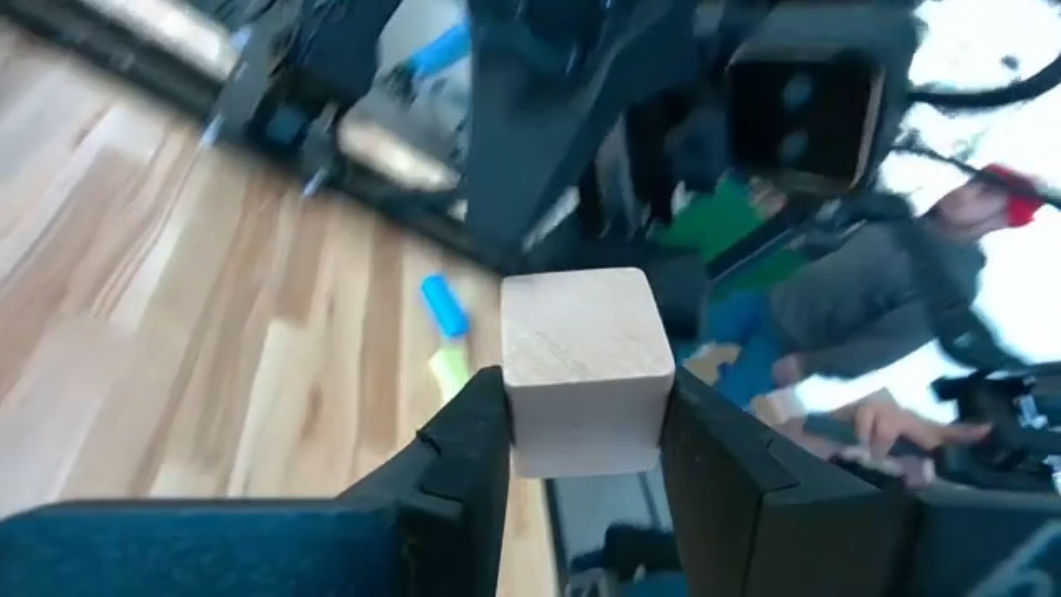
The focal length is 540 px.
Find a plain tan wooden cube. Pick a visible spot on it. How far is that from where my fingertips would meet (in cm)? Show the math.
Where the fingertips would meet: pixel (584, 397), depth ≈ 11.0 cm
Plain tan wooden cube: pixel (584, 373), depth ≈ 9.3 cm
Forward = object depth − fingertip depth = 9.3 − 11.0 = -1.7 cm
Right of the fingertips ≈ -0.1 cm
Down from the fingertips ≈ -0.7 cm
Total distance = √(forward² + right² + down²) = √((-1.7)² + (-0.1)² + (-0.7)²) = 1.8 cm
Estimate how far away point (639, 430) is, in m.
0.10
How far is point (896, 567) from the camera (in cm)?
4.4
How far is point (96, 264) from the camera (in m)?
0.40
